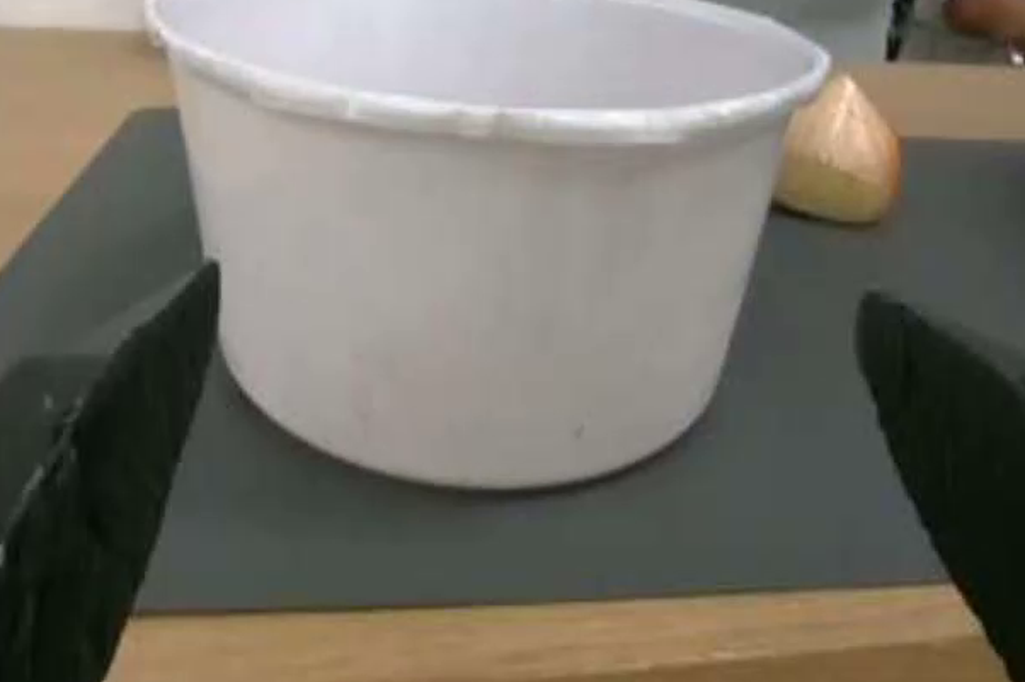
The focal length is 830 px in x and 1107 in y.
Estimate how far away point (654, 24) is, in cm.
36.4
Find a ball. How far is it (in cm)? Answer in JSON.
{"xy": [838, 167], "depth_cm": 44.7}
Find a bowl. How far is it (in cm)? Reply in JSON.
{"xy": [472, 213], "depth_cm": 22.1}
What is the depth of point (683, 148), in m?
0.220
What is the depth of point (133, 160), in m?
0.486
